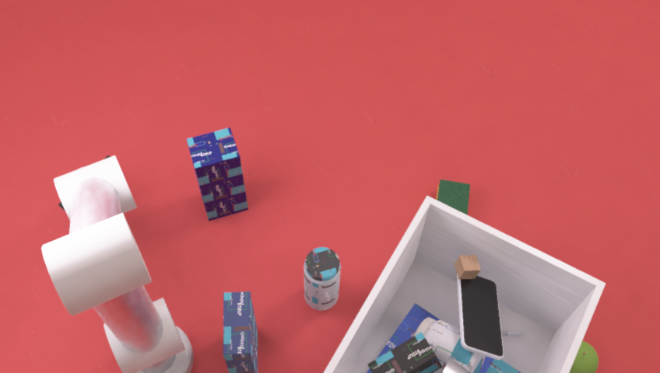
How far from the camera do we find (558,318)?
1244 mm

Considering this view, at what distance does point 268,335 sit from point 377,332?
0.19m

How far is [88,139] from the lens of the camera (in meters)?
1.48

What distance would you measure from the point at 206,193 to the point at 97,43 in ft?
1.74

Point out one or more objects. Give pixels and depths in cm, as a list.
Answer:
- cube (467, 266): 116.2 cm
- box (240, 332): 110.1 cm

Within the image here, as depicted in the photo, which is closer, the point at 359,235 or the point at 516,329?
the point at 516,329

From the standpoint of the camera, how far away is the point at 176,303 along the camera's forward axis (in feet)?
4.28

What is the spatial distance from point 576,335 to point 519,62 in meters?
0.73

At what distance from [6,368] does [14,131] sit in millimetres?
494

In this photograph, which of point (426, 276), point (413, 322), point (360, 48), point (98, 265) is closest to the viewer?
point (98, 265)

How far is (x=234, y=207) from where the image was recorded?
1.38 meters

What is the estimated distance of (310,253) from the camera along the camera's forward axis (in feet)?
3.94

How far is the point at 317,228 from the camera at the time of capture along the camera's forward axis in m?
1.39

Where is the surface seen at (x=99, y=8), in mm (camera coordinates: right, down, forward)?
(-522, -402, 1655)

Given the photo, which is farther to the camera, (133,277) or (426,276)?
(426,276)

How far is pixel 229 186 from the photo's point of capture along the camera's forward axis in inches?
51.50

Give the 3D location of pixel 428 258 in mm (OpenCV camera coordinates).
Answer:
(177, 130, 1319)

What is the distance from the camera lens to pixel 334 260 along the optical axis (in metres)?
1.20
